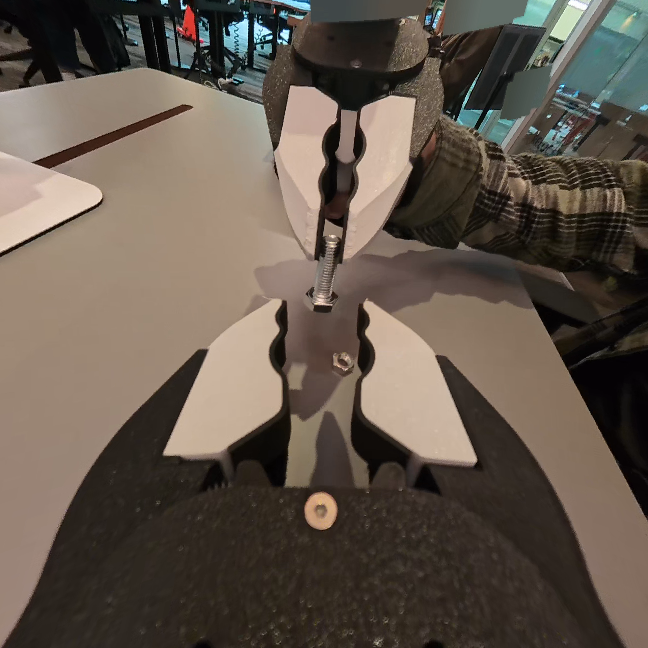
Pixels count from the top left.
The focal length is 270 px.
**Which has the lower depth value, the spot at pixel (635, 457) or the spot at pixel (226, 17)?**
The spot at pixel (635, 457).

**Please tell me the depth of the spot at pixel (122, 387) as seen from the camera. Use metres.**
0.169 m.

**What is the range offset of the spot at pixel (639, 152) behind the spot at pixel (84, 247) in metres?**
1.796 m.

